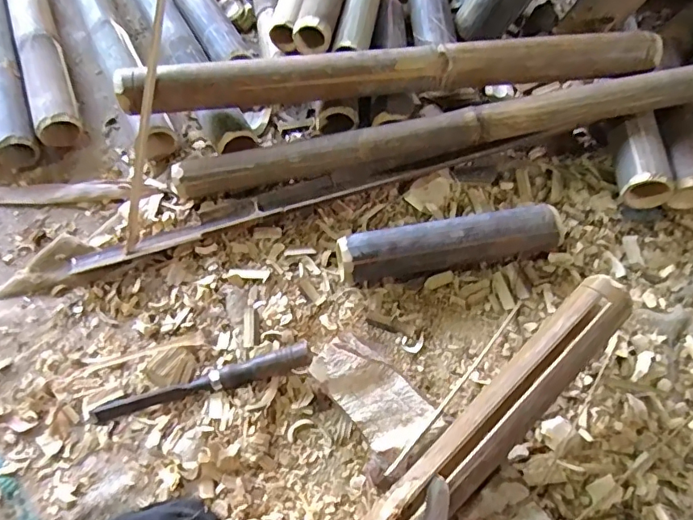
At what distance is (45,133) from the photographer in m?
0.668

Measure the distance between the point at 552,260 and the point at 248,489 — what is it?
1.411 feet

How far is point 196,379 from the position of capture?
0.551 m

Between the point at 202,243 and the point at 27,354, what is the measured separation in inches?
8.99

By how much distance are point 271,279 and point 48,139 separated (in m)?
0.364

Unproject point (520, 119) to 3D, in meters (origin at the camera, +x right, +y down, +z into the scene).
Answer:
(0.210, -0.169, 0.614)

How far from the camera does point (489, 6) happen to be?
0.709 metres

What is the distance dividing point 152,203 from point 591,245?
21.59 inches

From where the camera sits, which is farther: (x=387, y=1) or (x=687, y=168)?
(x=387, y=1)

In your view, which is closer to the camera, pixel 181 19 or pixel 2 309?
pixel 2 309

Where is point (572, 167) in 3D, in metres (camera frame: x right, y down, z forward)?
(0.299, -0.122, 0.676)

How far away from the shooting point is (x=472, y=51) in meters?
0.613

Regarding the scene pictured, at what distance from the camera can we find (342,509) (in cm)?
50.7

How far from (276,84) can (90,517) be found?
501mm

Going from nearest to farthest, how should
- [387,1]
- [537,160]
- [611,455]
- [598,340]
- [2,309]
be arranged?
[598,340], [611,455], [2,309], [537,160], [387,1]

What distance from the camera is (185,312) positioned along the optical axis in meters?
0.590

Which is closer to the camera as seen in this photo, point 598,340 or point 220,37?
point 598,340

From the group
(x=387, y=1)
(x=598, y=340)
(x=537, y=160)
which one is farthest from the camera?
(x=387, y=1)

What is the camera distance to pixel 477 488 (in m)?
0.450

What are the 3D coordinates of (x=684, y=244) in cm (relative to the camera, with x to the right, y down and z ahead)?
(41.4, -1.9, 62.5)

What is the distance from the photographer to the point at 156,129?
0.658 metres

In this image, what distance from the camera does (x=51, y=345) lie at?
0.579 metres

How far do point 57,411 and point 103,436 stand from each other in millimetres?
59
